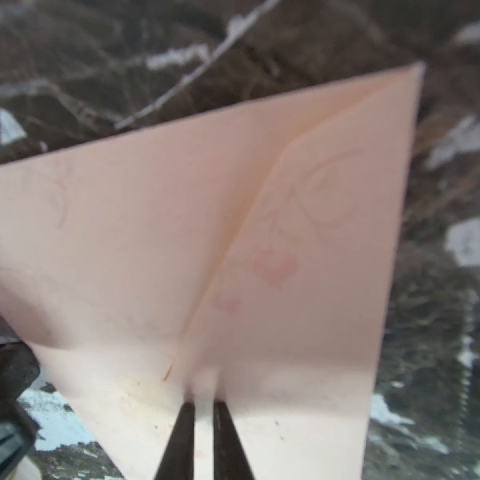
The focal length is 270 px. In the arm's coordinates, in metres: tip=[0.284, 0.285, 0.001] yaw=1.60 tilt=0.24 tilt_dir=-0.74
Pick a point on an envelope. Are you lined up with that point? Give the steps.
Envelope: pixel (181, 254)
Going straight down, the gripper lands at: (199, 394)
Offset right in the picture ≈ -0.004 m
Offset up in the picture ≈ 0.057 m
Picture right, in the arm's axes = (cos(yaw), sin(yaw)) = (cos(1.60), sin(1.60)) = (-0.029, 1.000)
Picture up, in the arm's axes = (-sin(yaw), cos(yaw)) = (-1.000, -0.029)
Move = offset right * picture right + offset up * picture up = -0.004 * (-0.029, 1.000) + 0.057 * (-1.000, -0.029) = (-0.057, -0.006) m
Target = tip + move = (0.284, 0.285) + (-0.057, -0.006) = (0.227, 0.279) m
Length of the move = sqrt((-0.057)^2 + (-0.006)^2) = 0.057 m
Lined up (within 0.02 m)? 0.057 >= 0.02, so no
